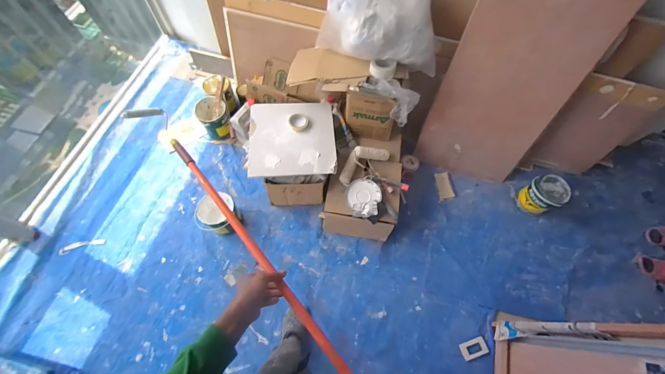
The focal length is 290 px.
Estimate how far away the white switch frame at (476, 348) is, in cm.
136.6
